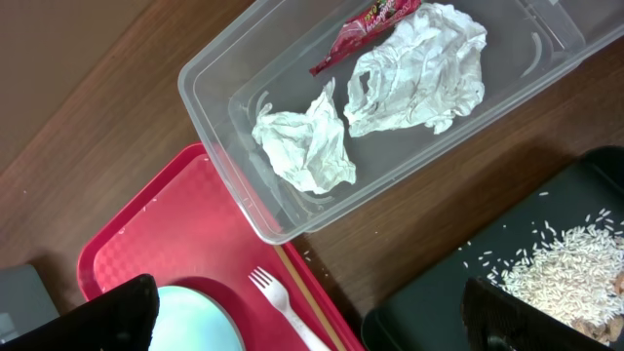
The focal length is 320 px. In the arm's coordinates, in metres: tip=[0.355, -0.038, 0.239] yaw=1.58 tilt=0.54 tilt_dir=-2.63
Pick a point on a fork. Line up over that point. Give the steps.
Fork: at (269, 286)
Going straight down, the gripper lands at: (376, 217)
Error right in the picture ≈ -0.120 m
Error up in the picture ≈ -0.083 m
Picture right, in the arm's axes = (cos(yaw), sin(yaw)) = (cos(1.58), sin(1.58)) = (-0.009, 1.000)
Picture up, in the arm's axes = (-sin(yaw), cos(yaw)) = (-1.000, -0.009)
Move = error right × picture right + error up × picture up = -0.120 × (-0.009, 1.000) + (-0.083) × (-1.000, -0.009) = (0.084, -0.119) m
Goal = tip + move = (0.355, -0.038) + (0.084, -0.119) = (0.439, -0.157) m
Length of the move = √(0.084² + (-0.119)²) = 0.146 m
Lined up before moving (within 0.02 m)? 0.146 ≥ 0.02, so no
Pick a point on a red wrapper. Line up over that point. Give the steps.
Red wrapper: at (352, 30)
Going straight down, the gripper lands at: (376, 217)
Error right in the picture ≈ -0.021 m
Error up in the picture ≈ 0.190 m
Picture right, in the arm's axes = (cos(yaw), sin(yaw)) = (cos(1.58), sin(1.58)) = (-0.009, 1.000)
Picture up, in the arm's axes = (-sin(yaw), cos(yaw)) = (-1.000, -0.009)
Move = error right × picture right + error up × picture up = -0.021 × (-0.009, 1.000) + 0.190 × (-1.000, -0.009) = (-0.190, -0.023) m
Goal = tip + move = (0.355, -0.038) + (-0.190, -0.023) = (0.165, -0.061) m
Length of the move = √((-0.190)² + (-0.023)²) = 0.191 m
Lined up before moving (within 0.02 m)? 0.191 ≥ 0.02, so no
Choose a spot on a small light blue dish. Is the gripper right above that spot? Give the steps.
Small light blue dish: at (193, 328)
Going straight down, the gripper lands at: (376, 217)
Error right in the picture ≈ -0.225 m
Error up in the picture ≈ -0.147 m
Picture right, in the arm's axes = (cos(yaw), sin(yaw)) = (cos(1.58), sin(1.58)) = (-0.009, 1.000)
Picture up, in the arm's axes = (-sin(yaw), cos(yaw)) = (-1.000, -0.009)
Move = error right × picture right + error up × picture up = -0.225 × (-0.009, 1.000) + (-0.147) × (-1.000, -0.009) = (0.149, -0.224) m
Goal = tip + move = (0.355, -0.038) + (0.149, -0.224) = (0.504, -0.262) m
Length of the move = √(0.149² + (-0.224)²) = 0.269 m
Lined up (within 0.02 m)? 0.269 ≥ 0.02, so no
